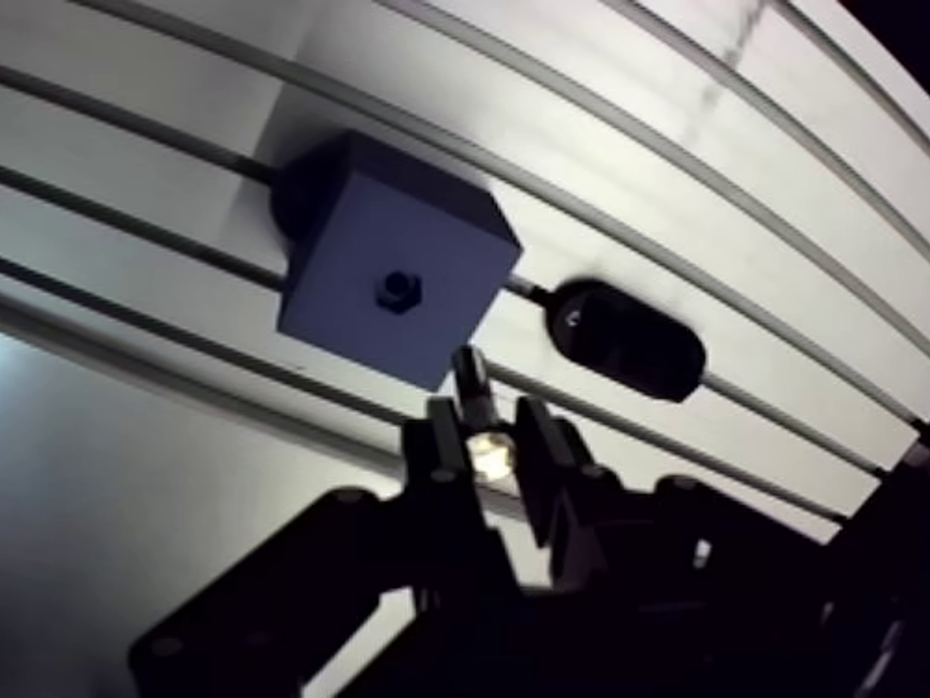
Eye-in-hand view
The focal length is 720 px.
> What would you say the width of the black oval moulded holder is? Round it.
It's about 4 cm across.
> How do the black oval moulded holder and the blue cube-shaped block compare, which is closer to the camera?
The blue cube-shaped block is closer to the camera.
